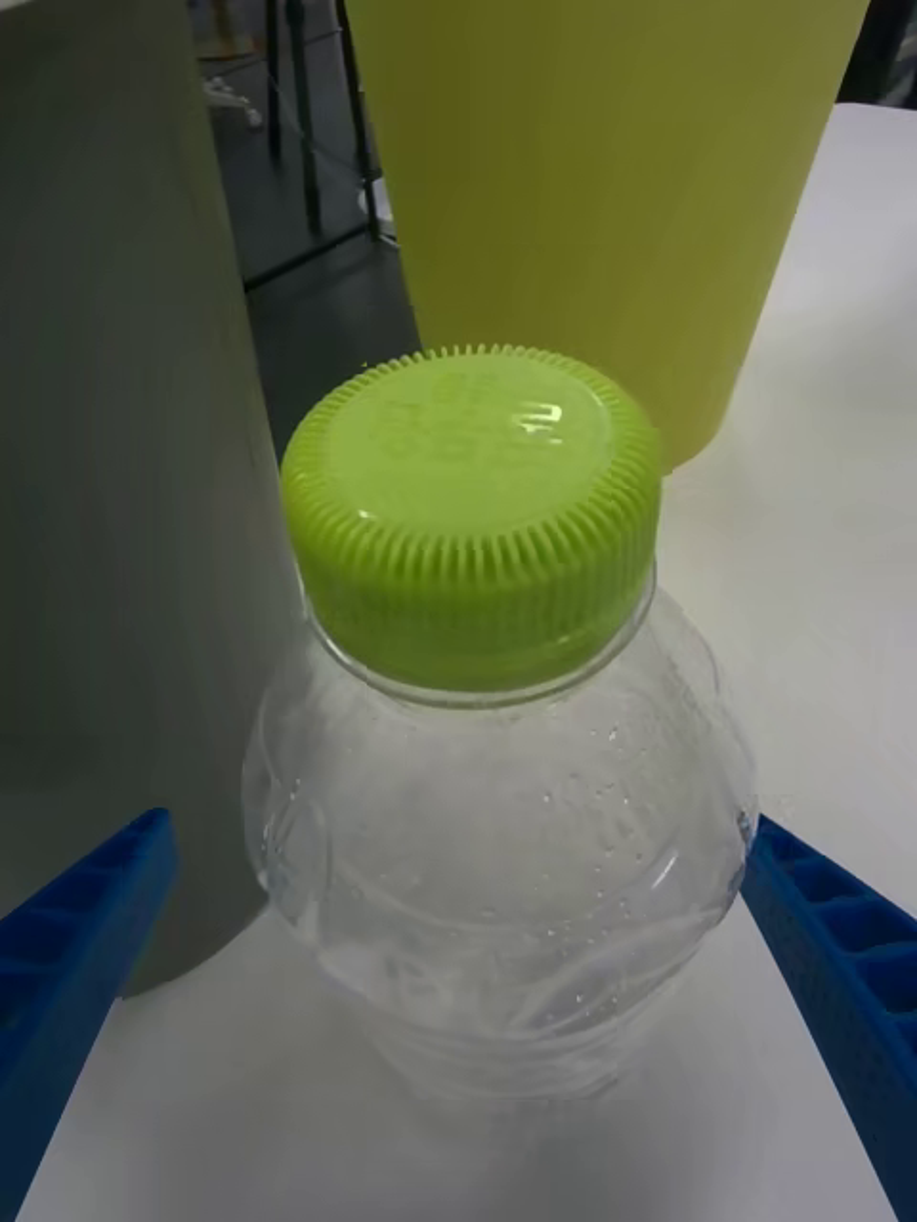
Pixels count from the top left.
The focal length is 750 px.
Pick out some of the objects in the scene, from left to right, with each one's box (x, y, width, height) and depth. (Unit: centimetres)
- gray cylindrical container: [0, 0, 300, 987], 13.7 cm
- yellow cup: [350, 0, 515, 468], 25.2 cm

